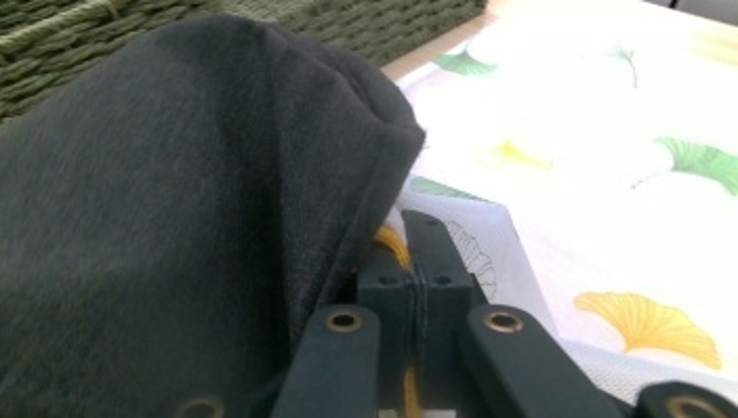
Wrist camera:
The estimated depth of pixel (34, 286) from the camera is 7.5 cm.
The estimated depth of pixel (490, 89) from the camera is 33.2 cm.
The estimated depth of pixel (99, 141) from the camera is 8.3 cm.
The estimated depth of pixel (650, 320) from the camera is 20.4 cm.
